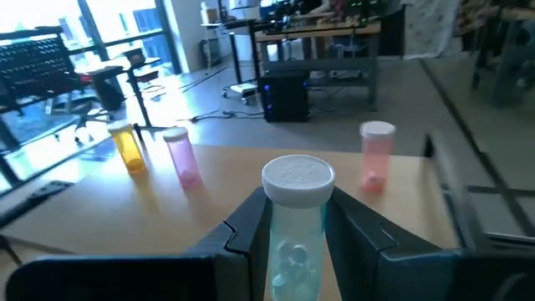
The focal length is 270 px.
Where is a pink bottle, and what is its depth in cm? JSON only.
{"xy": [378, 130], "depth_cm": 22.9}
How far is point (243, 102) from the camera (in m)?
3.69
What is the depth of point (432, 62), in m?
4.50
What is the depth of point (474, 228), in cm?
19.5
